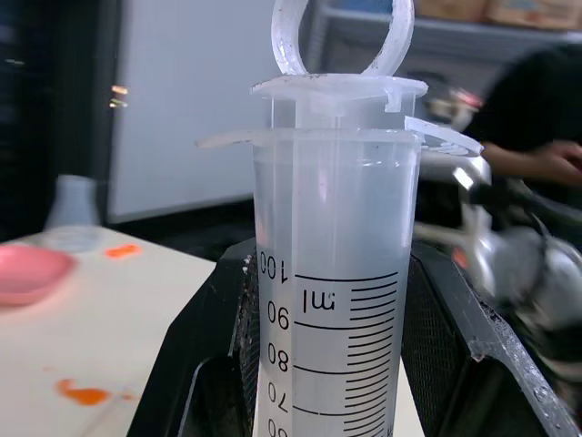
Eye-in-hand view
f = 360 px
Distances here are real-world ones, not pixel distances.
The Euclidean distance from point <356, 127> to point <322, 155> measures 1.0 centimeters.
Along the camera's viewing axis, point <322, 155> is 6.6 centimeters out.
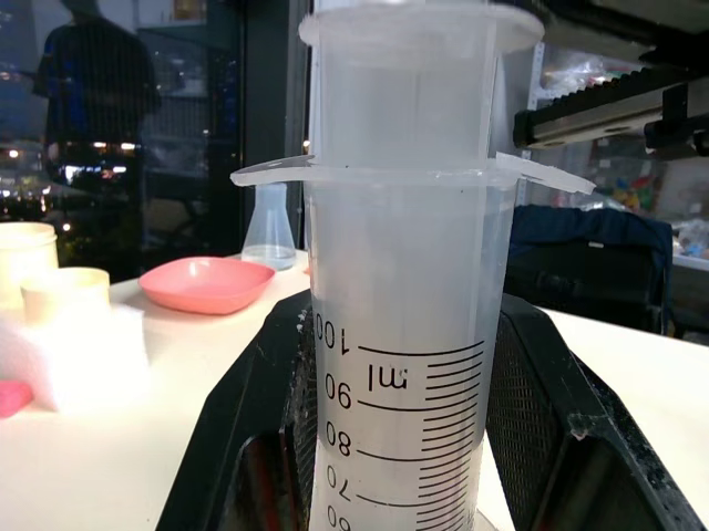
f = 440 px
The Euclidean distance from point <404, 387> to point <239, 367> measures 2.7 centimeters.
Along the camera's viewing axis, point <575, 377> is 6.5 centimeters out.
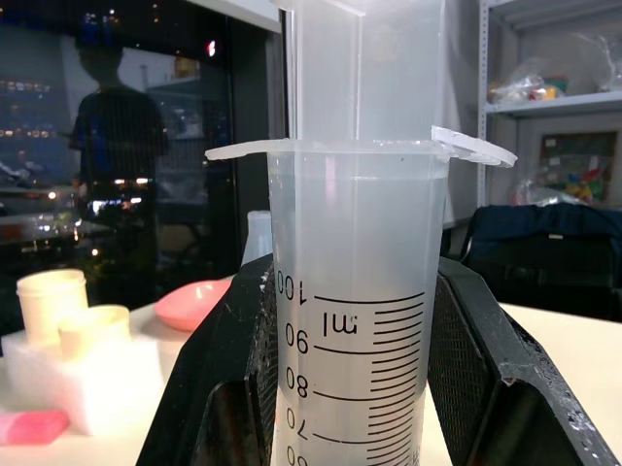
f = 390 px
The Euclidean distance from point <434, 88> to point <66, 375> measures 40.1 centimeters.
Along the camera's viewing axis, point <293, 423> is 8.2 centimeters out.
